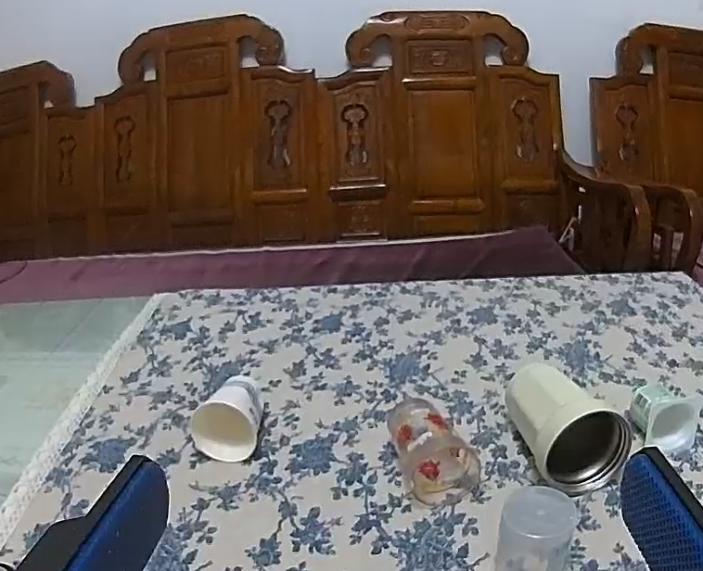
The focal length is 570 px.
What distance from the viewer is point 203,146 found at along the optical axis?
1609mm

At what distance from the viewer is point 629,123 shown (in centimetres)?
151.9

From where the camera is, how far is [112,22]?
5.120 feet

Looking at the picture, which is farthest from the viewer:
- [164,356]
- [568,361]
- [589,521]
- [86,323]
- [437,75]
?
[437,75]

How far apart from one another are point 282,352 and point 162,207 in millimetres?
1042

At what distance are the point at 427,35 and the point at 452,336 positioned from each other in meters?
1.07

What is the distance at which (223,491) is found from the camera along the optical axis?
517 millimetres

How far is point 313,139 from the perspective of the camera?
1.59 meters

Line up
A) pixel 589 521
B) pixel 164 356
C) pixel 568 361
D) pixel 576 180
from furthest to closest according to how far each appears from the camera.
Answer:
pixel 576 180 → pixel 164 356 → pixel 568 361 → pixel 589 521

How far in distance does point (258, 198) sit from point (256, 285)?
0.38 metres

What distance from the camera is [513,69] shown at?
151.6 centimetres

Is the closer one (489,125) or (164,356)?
(164,356)

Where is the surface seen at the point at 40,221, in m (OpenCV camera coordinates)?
(-1.028, -0.214, 1.672)

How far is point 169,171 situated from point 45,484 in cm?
125.3

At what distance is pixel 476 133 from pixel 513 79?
0.20m

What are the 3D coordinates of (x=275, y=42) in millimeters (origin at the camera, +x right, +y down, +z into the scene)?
(-228, -706, 1545)

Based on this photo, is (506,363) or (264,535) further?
(506,363)

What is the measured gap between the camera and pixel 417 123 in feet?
5.12

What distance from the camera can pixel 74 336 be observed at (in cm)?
87.1

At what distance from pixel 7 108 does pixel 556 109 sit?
1.77m

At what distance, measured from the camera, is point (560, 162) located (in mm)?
1500

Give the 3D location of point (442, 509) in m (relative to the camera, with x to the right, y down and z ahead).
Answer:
(0.080, 0.201, 0.480)
